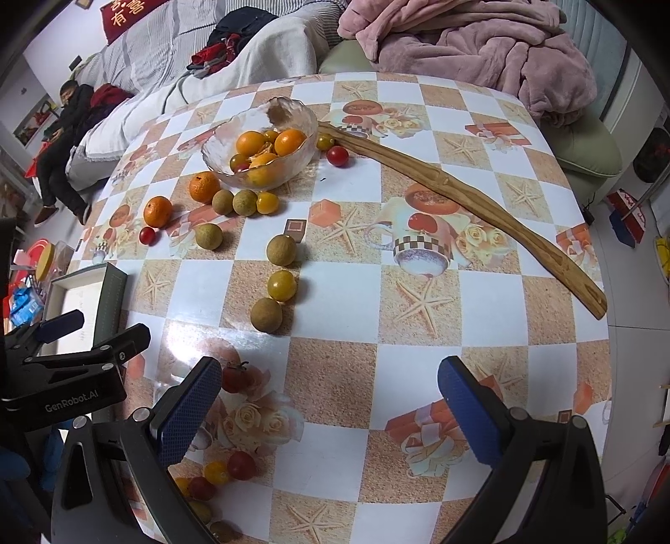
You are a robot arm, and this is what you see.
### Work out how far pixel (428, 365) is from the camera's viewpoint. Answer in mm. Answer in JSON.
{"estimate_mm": 172}

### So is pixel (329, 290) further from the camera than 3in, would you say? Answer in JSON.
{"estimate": true}

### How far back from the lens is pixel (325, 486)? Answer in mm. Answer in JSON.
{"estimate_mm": 149}

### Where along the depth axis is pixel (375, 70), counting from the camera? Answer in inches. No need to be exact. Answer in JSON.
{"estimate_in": 18}

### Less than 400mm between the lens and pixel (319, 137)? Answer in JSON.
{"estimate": true}

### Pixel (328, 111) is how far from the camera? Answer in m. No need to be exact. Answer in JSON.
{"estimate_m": 0.29}

